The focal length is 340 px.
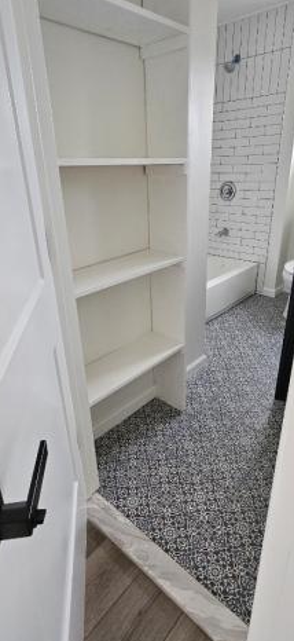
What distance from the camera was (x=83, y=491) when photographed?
1.25 meters

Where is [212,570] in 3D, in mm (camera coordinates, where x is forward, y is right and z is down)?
(1200, 228, 865)

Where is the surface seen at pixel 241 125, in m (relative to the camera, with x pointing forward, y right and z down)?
(3.09, 0.86, -1.78)

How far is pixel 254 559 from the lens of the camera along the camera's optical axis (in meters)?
1.23

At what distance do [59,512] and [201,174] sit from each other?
1.58 meters

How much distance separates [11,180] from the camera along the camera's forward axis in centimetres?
65

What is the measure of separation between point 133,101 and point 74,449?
4.57 feet

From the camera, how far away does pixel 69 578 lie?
35.2 inches

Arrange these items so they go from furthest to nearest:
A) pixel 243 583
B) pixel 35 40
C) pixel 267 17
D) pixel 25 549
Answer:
1. pixel 267 17
2. pixel 243 583
3. pixel 35 40
4. pixel 25 549

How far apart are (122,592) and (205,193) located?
1752 mm

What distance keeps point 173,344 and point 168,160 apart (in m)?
0.87

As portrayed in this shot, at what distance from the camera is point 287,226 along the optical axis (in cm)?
318

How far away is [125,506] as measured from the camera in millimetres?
1423

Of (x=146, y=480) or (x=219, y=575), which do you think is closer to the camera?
(x=219, y=575)

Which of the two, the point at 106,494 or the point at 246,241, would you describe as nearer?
the point at 106,494

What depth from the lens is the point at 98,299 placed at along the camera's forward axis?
1.56m

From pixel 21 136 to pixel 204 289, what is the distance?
4.86 ft

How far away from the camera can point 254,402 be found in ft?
6.53

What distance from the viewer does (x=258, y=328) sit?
2.81 meters

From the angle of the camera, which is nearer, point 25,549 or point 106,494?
point 25,549

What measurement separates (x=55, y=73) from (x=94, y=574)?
67.7 inches

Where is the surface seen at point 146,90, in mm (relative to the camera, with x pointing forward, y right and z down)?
(1451, -2, -985)

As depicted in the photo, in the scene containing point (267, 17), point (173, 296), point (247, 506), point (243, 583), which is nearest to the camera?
point (243, 583)
